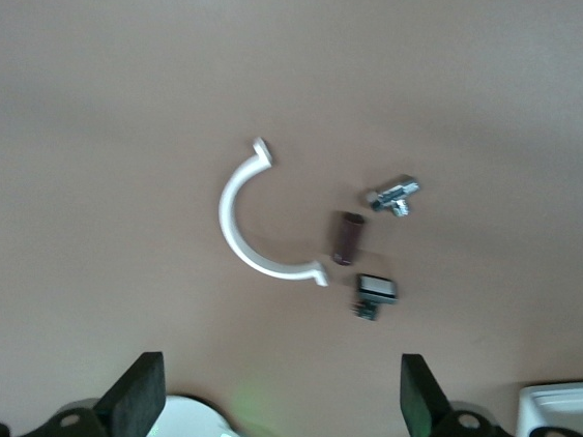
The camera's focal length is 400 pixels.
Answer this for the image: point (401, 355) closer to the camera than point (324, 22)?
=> no
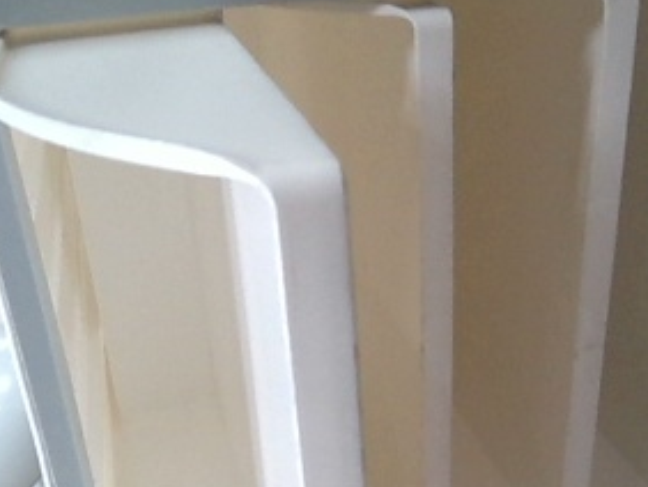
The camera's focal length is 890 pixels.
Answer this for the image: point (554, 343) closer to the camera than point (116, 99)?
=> no
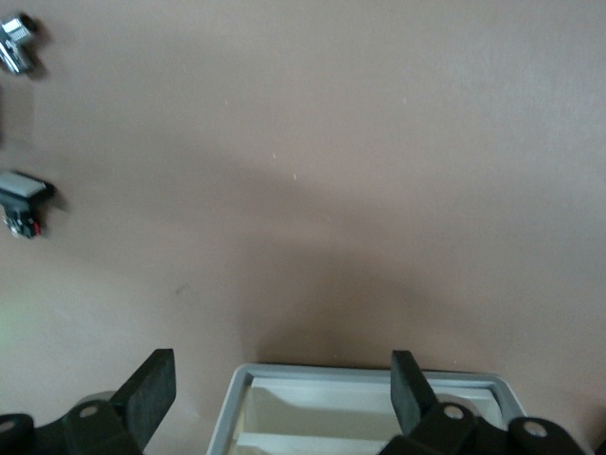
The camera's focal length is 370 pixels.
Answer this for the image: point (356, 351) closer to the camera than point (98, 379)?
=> yes
